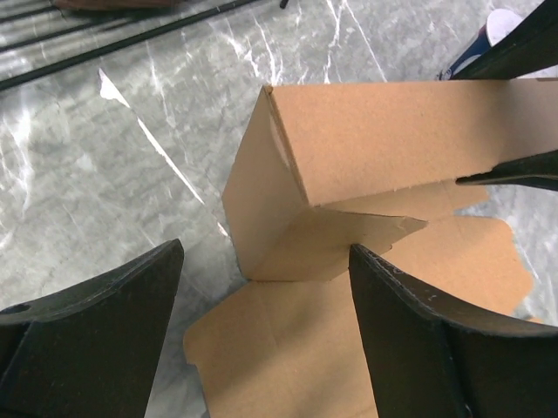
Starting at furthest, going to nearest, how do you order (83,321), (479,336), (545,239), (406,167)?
(545,239) → (406,167) → (83,321) → (479,336)

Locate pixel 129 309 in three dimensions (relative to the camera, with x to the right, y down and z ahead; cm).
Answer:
(-4.3, 2.9, 9.9)

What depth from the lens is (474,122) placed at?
0.547 feet

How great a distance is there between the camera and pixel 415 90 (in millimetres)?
157

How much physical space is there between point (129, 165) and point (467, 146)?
0.17 metres

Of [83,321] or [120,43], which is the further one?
[120,43]

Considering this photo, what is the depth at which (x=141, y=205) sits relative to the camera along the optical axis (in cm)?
18.5

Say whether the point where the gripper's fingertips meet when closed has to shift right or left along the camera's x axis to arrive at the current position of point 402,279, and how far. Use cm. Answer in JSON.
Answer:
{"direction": "right", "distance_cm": 4.3}

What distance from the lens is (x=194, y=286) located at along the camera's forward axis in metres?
0.18

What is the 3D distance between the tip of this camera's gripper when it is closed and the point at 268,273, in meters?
0.04

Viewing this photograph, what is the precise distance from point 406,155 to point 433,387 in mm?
96

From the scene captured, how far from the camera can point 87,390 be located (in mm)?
79

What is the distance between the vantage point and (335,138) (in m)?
0.13

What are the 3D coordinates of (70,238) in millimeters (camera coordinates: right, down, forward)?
(-103, 13, 168)

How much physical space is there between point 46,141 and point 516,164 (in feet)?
0.77

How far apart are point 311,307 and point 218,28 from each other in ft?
0.66

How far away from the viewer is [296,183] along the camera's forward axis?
0.12 m

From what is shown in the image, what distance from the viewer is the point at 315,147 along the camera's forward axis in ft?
0.41

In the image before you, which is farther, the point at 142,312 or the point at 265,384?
the point at 265,384

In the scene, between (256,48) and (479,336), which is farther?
(256,48)

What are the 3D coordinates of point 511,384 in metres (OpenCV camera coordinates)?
(0.036, 0.027, 0.052)

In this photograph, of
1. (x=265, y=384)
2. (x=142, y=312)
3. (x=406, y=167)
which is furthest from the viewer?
(x=265, y=384)

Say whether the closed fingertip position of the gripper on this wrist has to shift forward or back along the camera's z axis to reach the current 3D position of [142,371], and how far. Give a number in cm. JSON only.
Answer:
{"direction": "back", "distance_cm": 4.0}

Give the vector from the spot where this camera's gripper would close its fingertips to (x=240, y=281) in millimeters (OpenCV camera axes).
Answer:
(-15, 22, 43)

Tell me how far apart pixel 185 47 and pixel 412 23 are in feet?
0.75

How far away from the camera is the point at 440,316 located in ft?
0.24

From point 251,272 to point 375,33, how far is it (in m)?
0.25
